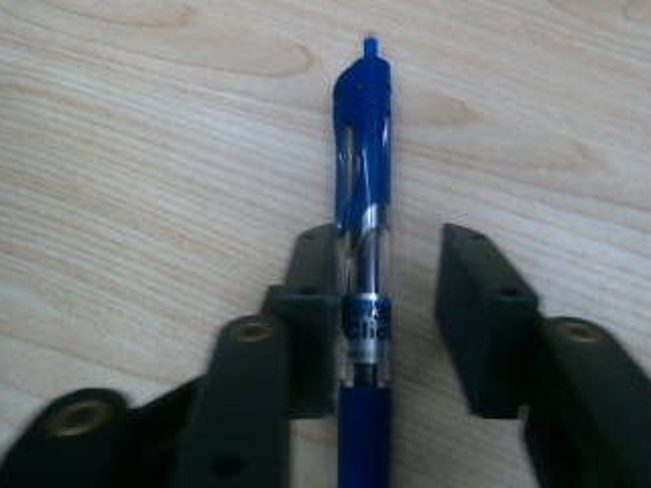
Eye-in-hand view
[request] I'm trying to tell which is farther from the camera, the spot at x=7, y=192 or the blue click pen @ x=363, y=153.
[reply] The spot at x=7, y=192
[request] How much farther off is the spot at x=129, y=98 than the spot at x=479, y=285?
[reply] 2.3 in
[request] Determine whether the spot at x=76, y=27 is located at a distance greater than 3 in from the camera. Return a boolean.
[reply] True
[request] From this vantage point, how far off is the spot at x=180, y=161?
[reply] 4.9 in
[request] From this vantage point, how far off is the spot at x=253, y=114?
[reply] 5.0 in
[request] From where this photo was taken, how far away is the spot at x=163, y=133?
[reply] 5.0 in
